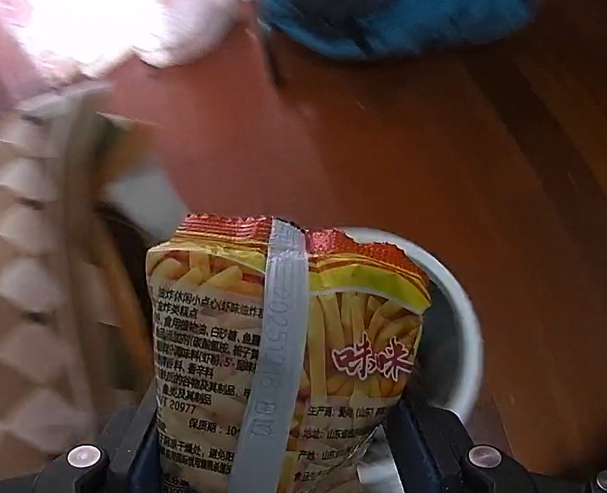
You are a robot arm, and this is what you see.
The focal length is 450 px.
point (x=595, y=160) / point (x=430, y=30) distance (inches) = 15.3
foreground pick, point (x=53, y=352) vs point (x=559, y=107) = point (x=53, y=352)
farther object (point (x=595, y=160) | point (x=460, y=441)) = point (x=595, y=160)
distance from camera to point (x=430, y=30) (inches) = 29.1
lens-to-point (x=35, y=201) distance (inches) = 14.2
